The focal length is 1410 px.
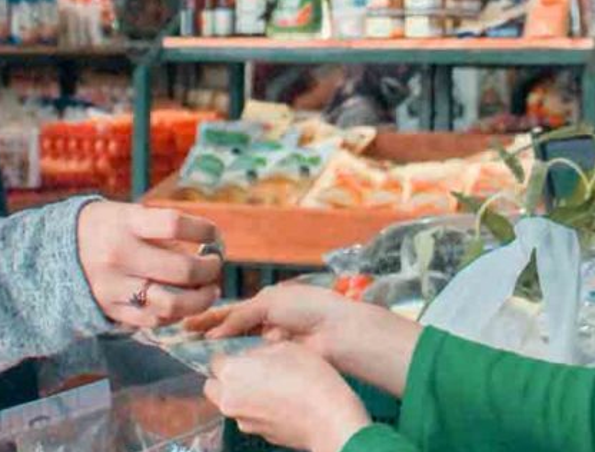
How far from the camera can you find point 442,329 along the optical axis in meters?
1.81

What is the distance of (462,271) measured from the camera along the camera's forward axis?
212cm

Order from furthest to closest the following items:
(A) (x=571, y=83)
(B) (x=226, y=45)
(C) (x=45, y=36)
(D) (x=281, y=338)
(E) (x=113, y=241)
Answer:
(C) (x=45, y=36) > (A) (x=571, y=83) > (B) (x=226, y=45) > (D) (x=281, y=338) > (E) (x=113, y=241)

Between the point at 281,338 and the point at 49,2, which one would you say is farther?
the point at 49,2

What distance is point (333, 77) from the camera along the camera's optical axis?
1064 cm

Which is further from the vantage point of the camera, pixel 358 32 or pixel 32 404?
pixel 358 32

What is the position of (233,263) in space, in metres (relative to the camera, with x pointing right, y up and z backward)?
(-0.19, -0.11, -4.10)

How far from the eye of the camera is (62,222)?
1640mm

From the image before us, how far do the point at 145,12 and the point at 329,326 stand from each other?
44.0 ft

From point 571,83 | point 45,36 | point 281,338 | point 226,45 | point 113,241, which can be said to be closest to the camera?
point 113,241

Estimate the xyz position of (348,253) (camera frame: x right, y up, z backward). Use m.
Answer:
(0.10, -0.05, -2.71)

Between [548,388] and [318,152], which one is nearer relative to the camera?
[548,388]

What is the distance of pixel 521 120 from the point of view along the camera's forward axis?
7.10 m

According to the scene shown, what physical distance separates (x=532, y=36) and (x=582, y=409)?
252cm

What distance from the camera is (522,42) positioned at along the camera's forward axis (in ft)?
12.7

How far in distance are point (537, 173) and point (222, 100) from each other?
9672mm

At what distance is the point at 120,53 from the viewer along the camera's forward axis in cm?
1034

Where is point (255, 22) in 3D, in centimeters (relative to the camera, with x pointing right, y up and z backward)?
(-13, 64, -439)

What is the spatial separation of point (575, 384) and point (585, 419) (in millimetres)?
48

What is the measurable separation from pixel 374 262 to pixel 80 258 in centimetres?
109

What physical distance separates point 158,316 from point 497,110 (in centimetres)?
1088

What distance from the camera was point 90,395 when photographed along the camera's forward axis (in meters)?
1.69

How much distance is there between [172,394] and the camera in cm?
172
